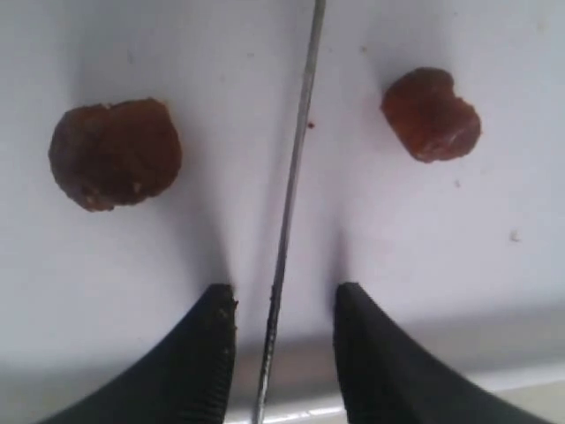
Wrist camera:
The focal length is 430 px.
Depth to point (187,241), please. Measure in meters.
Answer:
0.120
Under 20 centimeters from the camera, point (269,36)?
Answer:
Yes
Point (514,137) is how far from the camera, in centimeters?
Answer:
12.4
